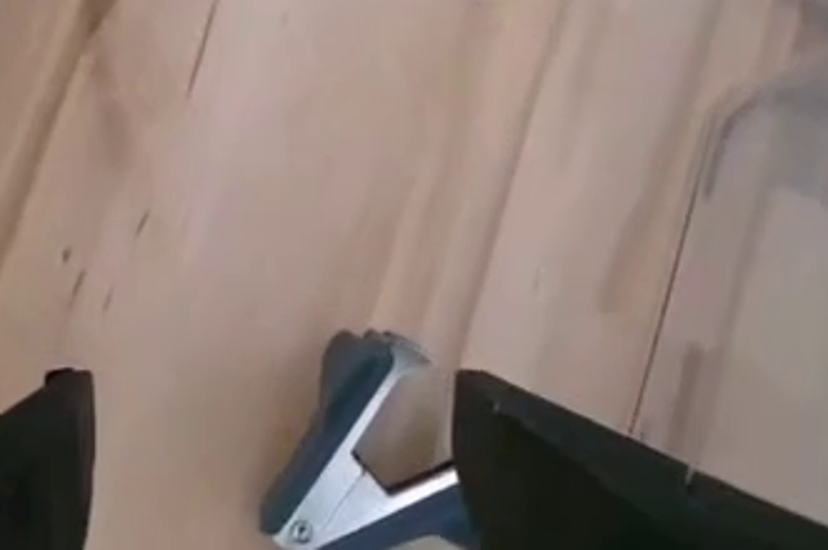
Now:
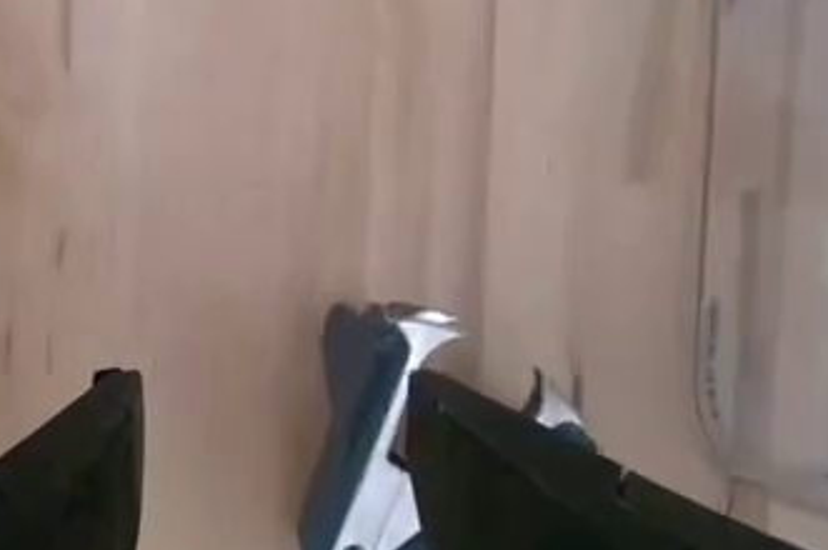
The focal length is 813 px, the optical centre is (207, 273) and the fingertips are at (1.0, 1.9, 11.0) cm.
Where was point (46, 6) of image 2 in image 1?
[189, 39]
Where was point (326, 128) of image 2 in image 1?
[371, 196]
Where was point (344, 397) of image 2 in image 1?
[325, 403]
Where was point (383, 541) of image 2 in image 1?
[331, 526]
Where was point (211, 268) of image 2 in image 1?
[253, 276]
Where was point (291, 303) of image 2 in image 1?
[308, 323]
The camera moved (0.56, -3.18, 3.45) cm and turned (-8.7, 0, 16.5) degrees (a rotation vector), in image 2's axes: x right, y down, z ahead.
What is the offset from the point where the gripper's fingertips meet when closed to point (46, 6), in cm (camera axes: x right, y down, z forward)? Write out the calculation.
Match in image 1: (189, 39)
Lens distortion: small
With the camera's turn undone = (189, 39) rotated by (8.7, 0, -16.5) degrees = (100, -84)
Parallax in y = -84 - 6 = -90 px
Pixels from centre = -84 - 273 = -357 px
Depth = (focal length * move down - pixels from centre * move ahead) / parallax = (813 * (-3.18) - (-357) * 3.45) / (-90) = (-2585.34 - (-1231.65)) / (-90) = -1353.69 / (-90) = 15.0 cm
Right of the camera = (x - centre x) * depth / focal length = (46 - 207) * 15.0 / 813 = -3.0 cm
Down from the camera = (y - centre y) * depth / focal length = (6 - 273) * 15.0 / 813 = -4.9 cm
From the fingertips = (right, down, depth) - fingertips = (-3.0, -4.9, 15.0) - (1.0, 1.9, 11.0) = (-4.0, -6.8, 4.0) cm
Would the fingertips close on that exact spot? no
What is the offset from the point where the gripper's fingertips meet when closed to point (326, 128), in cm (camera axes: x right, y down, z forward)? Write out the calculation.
Match in image 1: (371, 196)
Lens distortion: small
With the camera's turn undone = (371, 196) rotated by (8.7, 0, -16.5) degrees = (328, 25)
Parallax in y = 25 - 128 = -103 px
Pixels from centre = 25 - 273 = -248 px
Depth = (focal length * move down - pixels from centre * move ahead) / parallax = (813 * (-3.18) - (-248) * 3.45) / (-103) = (-2585.34 - (-855.6)) / (-103) = -1729.74 / (-103) = 16.8 cm
Right of the camera = (x - centre x) * depth / focal length = (326 - 207) * 16.8 / 813 = 2.5 cm
Down from the camera = (y - centre y) * depth / focal length = (128 - 273) * 16.8 / 813 = -3.0 cm
From the fingertips = (right, down, depth) - fingertips = (2.5, -3.0, 16.8) - (1.0, 1.9, 11.0) = (1.5, -4.9, 5.8) cm
Would the fingertips close on that exact spot? no
